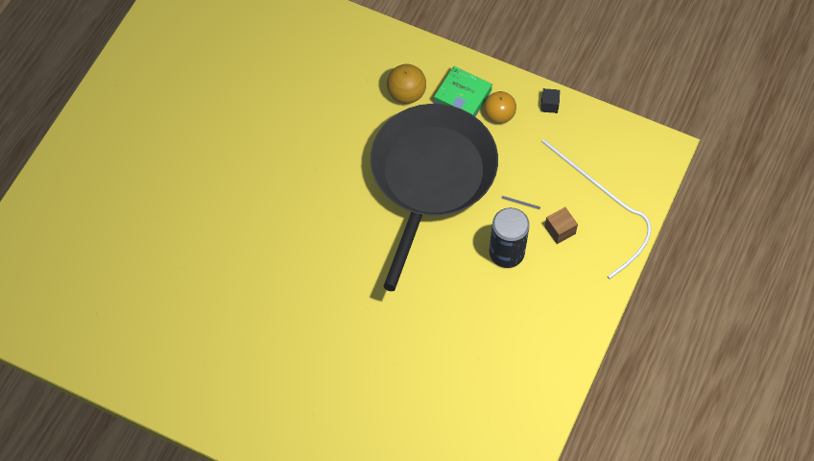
Input: What is the depth value of the cube located at [550, 101]?
Output: About 2.78 m.
Input: Distance of the pan located at [431, 166] from the lens?
Output: About 2.75 m.
Input: What depth does the camera see the can located at [509, 237] at?
Output: About 2.56 m.
Input: Could you estimate how far pixel [428, 116] is from the camera?
Output: About 2.78 m.
Input: Can you tell how far pixel [573, 121] is from the camera?
Output: About 2.80 m.
Input: What depth would a depth sensor at the camera report for pixel [602, 377]?
Output: About 3.24 m.
Input: Next, the distance between the can located at [509, 237] and the pan located at [431, 166].
Output: About 0.27 m.
